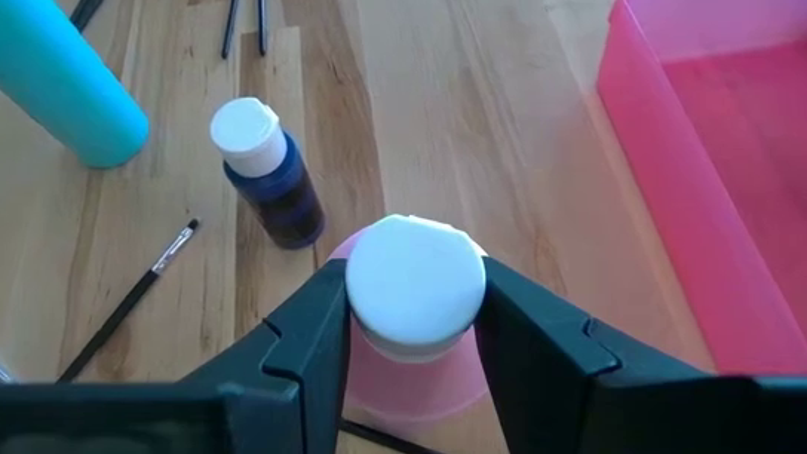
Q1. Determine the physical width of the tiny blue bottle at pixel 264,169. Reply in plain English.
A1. Approximately 3.1 centimeters.

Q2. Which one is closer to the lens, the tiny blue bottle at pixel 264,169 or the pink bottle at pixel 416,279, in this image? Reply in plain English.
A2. I'd say the pink bottle.

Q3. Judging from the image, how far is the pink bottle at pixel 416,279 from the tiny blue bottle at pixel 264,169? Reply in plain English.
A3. About 12.6 centimeters.

